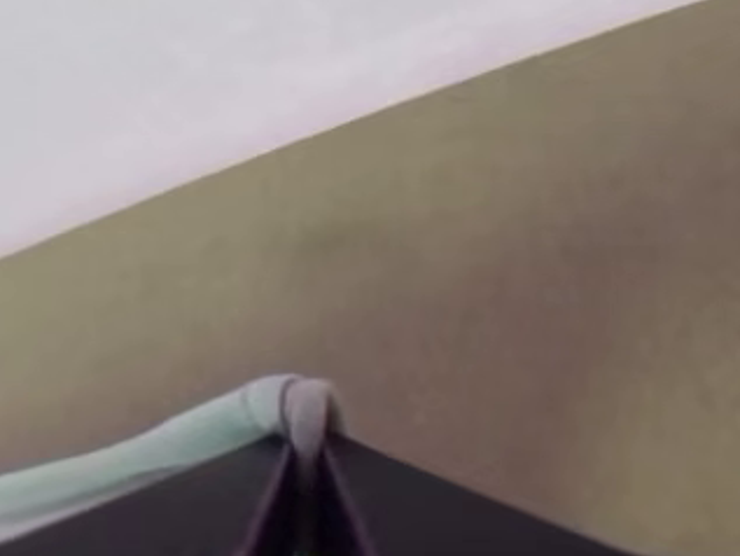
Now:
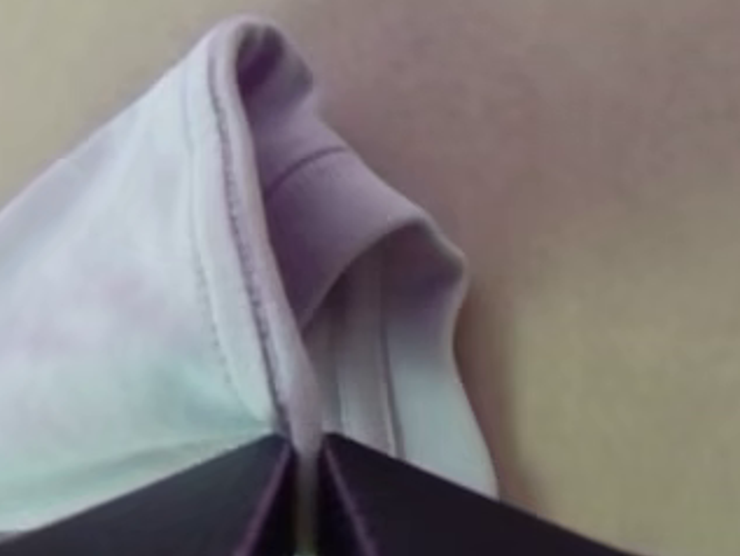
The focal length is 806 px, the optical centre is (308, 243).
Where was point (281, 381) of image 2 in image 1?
moved
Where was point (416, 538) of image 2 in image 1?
on the gripper
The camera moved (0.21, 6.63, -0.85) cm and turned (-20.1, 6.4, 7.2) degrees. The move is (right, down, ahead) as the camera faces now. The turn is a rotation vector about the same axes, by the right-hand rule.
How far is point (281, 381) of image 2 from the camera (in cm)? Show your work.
Match in image 1: it moved, so can't triangulate
Depth ≈ 10.9 cm
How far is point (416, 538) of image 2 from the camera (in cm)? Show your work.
Match in image 1: it moves with the camera, so can't triangulate
Depth ≈ 6.3 cm
